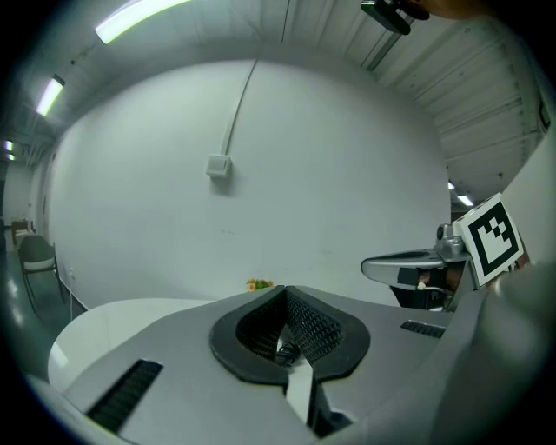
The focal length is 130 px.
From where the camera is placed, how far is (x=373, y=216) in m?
0.58

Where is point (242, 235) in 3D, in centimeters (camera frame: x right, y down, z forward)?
(-14.9, 5.4, 51.7)

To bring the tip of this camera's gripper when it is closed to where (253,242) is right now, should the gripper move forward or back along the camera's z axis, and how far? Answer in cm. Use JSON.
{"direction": "forward", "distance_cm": 41.2}

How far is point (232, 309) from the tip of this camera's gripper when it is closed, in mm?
55

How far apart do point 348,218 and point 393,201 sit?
33.5cm

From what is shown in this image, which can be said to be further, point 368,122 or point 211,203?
point 368,122

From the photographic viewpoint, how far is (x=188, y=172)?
0.48m

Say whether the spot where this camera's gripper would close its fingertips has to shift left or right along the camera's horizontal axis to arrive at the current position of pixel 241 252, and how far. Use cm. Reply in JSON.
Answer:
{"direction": "left", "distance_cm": 16.6}

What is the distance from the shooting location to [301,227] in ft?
1.78

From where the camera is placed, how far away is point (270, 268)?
0.53 metres

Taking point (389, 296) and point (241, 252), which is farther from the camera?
point (389, 296)

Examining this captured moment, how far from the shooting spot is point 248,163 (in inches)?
20.21

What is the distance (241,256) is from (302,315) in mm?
475

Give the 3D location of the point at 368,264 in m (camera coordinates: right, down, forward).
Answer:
(0.118, 0.056, 0.151)

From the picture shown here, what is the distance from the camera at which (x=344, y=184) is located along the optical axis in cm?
56.2

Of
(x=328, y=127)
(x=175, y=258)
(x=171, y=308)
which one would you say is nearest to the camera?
(x=171, y=308)

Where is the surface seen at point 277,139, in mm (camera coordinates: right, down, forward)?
(-10, -368, 524)

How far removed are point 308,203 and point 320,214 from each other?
0.07m

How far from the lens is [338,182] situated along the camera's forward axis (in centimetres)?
55.8

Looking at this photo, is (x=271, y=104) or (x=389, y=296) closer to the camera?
(x=271, y=104)

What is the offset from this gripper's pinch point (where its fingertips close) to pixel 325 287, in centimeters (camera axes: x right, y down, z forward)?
(20.2, 24.6, 44.5)

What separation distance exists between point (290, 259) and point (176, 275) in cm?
52.1

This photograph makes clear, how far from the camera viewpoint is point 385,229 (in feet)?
1.95

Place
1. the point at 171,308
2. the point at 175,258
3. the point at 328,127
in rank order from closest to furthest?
the point at 171,308
the point at 175,258
the point at 328,127

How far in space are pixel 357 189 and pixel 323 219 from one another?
235mm

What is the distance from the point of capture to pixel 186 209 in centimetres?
48.6

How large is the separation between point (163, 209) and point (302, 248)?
25.16 inches
